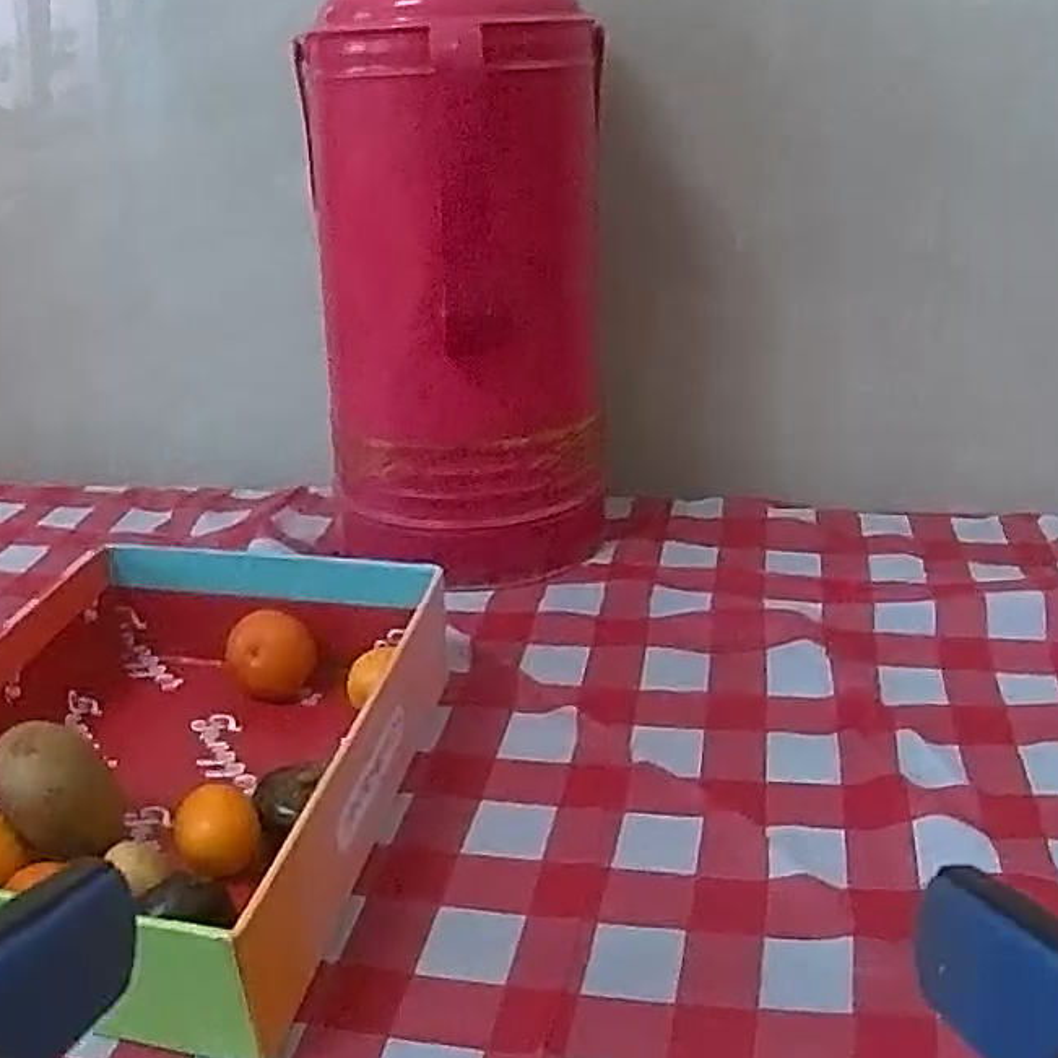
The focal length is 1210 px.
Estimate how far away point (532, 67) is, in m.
0.522
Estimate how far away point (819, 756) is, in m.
0.479
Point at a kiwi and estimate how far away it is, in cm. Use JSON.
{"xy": [51, 779], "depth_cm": 38.9}
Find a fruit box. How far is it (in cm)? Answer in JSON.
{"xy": [114, 654], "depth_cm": 54.7}
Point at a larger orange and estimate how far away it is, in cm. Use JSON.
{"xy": [267, 647], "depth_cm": 50.9}
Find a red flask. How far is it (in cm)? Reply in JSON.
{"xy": [447, 60], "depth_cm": 47.6}
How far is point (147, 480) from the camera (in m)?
0.804
